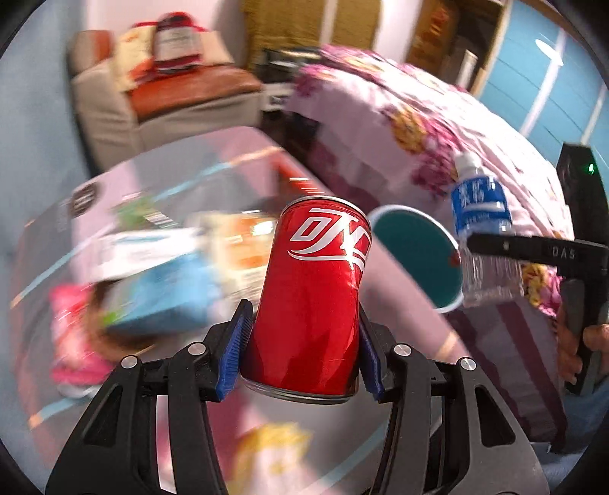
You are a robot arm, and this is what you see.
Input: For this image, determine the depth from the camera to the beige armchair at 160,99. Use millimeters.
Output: The depth is 735 mm.
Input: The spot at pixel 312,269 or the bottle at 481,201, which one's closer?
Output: The spot at pixel 312,269 is the nearer one.
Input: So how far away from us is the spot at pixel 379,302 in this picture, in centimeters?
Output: About 25.8 cm.
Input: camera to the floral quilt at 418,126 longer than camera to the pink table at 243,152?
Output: Yes
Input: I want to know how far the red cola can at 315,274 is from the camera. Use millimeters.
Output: 95 mm from the camera.
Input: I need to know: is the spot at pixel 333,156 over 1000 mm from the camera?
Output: No
